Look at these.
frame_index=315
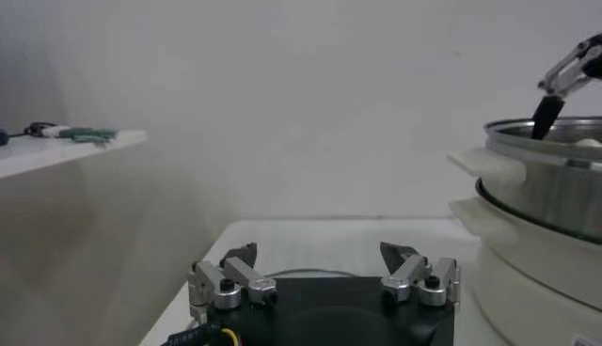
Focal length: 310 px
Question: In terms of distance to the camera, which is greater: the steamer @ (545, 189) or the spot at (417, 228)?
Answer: The spot at (417, 228).

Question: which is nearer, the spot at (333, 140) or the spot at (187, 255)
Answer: The spot at (333, 140).

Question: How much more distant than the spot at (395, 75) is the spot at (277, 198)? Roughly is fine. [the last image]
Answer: 0.09 meters.

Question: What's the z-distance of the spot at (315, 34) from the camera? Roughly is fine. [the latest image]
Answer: 0.58 meters.

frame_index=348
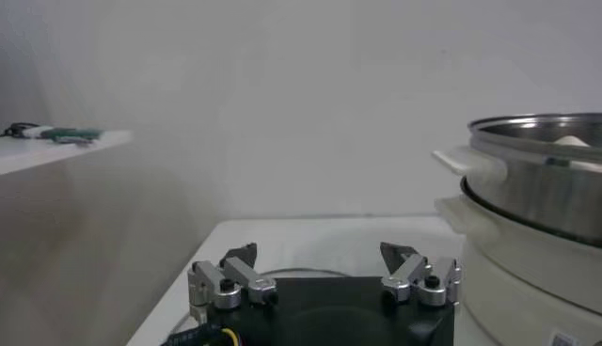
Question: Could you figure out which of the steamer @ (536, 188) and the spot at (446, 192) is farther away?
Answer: The spot at (446, 192).

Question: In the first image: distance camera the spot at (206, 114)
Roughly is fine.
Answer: 0.64 meters.

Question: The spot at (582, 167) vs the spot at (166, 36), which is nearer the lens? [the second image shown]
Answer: The spot at (582, 167).

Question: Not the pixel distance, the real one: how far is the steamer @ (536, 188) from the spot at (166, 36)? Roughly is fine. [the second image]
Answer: 0.64 meters.

